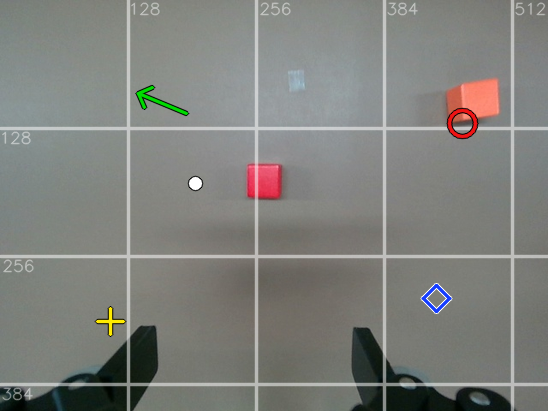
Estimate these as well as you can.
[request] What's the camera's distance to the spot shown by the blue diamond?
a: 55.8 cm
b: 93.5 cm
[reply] a
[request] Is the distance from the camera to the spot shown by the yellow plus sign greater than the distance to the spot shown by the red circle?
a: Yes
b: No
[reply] a
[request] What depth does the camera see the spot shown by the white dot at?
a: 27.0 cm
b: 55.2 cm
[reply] b
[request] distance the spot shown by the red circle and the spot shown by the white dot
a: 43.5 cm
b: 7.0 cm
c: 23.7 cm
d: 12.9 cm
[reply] a
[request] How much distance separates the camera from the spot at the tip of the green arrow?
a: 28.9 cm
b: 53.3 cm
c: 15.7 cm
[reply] b
